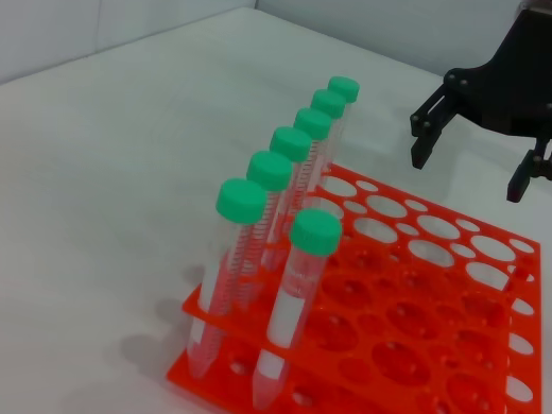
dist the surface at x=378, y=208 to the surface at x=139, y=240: 164mm
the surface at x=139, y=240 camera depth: 425mm
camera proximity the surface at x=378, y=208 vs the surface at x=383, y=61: the surface at x=378, y=208
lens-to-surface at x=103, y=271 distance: 392mm
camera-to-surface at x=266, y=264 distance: 366mm
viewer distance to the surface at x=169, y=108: 599mm
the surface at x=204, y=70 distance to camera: 700mm
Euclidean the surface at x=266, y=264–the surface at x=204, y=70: 387mm
